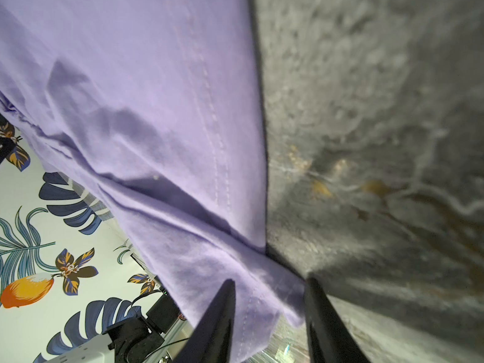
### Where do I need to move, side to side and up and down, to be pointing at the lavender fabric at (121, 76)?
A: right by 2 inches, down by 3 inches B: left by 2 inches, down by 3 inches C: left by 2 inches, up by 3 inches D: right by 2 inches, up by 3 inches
C

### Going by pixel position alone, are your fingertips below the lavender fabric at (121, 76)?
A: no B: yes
B

